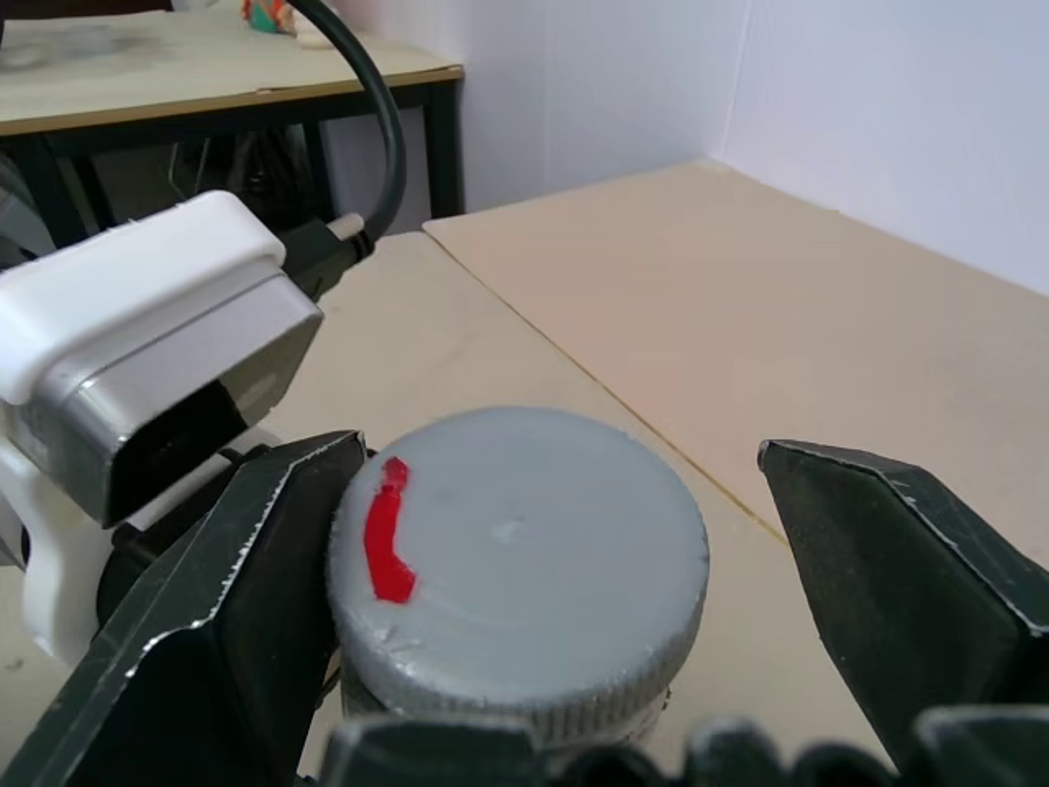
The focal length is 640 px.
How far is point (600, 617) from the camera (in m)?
0.071
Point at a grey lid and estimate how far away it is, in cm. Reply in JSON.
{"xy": [551, 540], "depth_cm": 7.9}
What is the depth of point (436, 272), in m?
0.557
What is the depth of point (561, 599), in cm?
7.2
